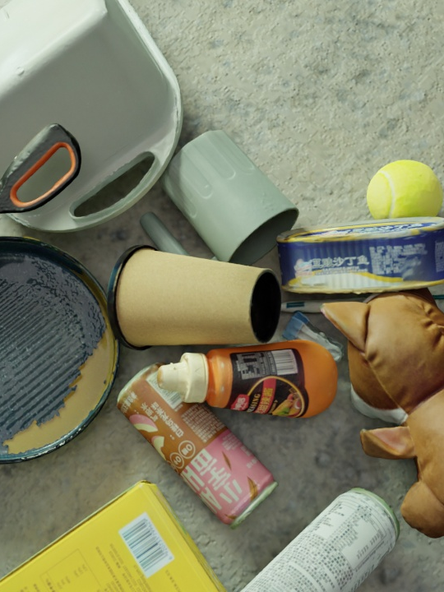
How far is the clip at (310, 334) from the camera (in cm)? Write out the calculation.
Edge pixels: (285, 326), (342, 355)
Real span parallel to the image plane ≈ 5.7 cm
Span in pixels = √((342 - 285)² + (355 - 326)²) = 64 px
Focal length ≈ 750 px
Distance from the camera = focal length × real span / span in pixels = 750 × 5.7 / 64 = 66.8 cm
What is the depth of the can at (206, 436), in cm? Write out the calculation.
Edge pixels: (133, 376), (257, 506)
Real span parallel to the image plane ≈ 15.3 cm
Span in pixels = √((257 - 133)² + (506 - 376)²) = 180 px
Distance from the camera = focal length × real span / span in pixels = 750 × 15.3 / 180 = 63.8 cm
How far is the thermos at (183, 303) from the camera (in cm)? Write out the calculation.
Edge pixels: (106, 294), (280, 294)
Real span parallel to the image plane ≈ 14.7 cm
Span in pixels = 280 - 106 = 174 px
Distance from the camera = focal length × real span / span in pixels = 750 × 14.7 / 174 = 63.4 cm
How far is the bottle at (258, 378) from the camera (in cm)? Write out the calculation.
Edge pixels: (157, 378), (336, 378)
Real span parallel to the image plane ≈ 15.0 cm
Span in pixels = 336 - 157 = 179 px
Distance from the camera = focal length × real span / span in pixels = 750 × 15.0 / 179 = 62.8 cm
